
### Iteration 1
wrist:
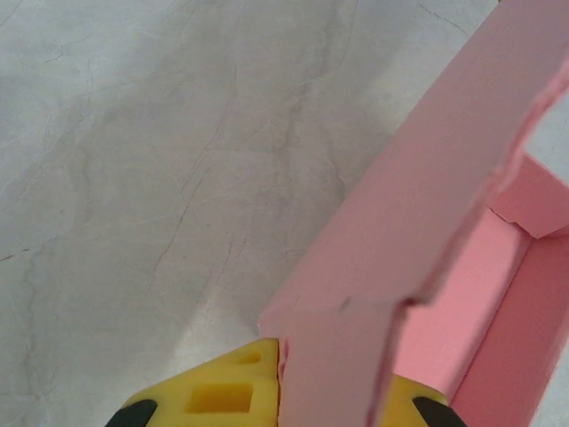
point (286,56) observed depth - 252mm
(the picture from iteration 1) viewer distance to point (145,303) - 189mm

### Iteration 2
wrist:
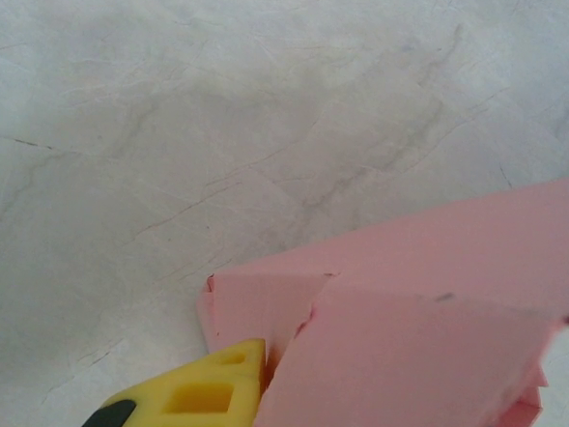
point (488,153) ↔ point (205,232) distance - 230mm

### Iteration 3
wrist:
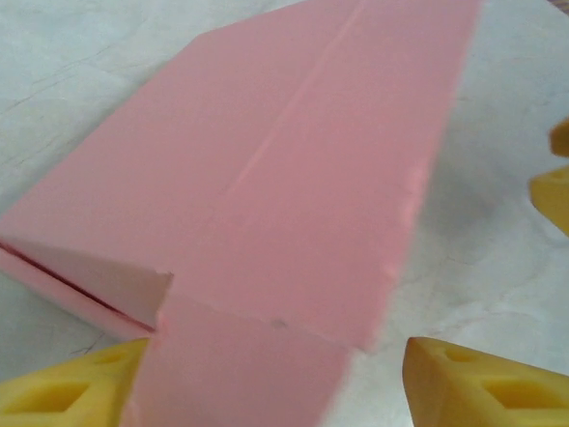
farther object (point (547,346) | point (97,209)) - point (547,346)
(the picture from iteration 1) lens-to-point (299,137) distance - 234mm
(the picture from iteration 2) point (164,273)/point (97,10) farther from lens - point (97,10)
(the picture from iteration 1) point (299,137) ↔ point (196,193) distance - 72mm
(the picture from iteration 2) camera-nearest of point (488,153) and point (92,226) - point (92,226)
